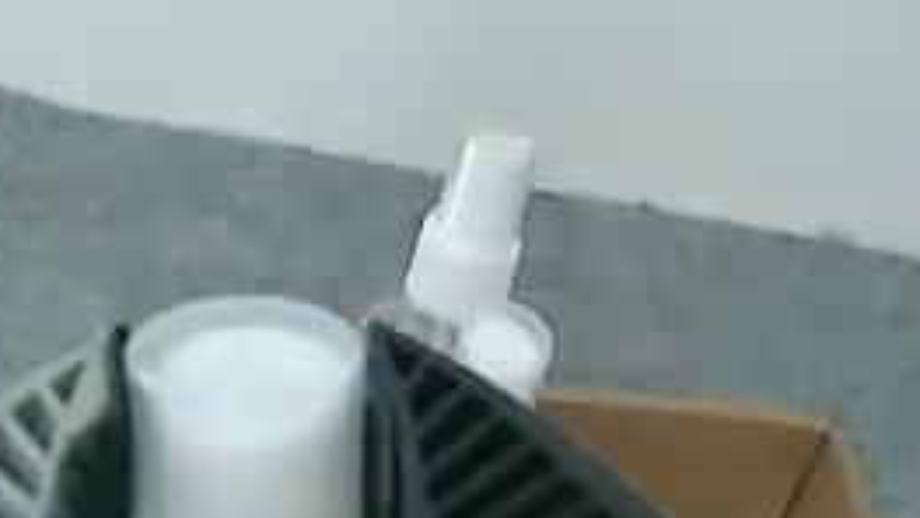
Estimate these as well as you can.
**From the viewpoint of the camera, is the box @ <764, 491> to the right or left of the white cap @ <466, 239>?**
right

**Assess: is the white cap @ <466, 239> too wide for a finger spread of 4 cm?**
no

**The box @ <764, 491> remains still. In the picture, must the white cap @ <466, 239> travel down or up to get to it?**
down

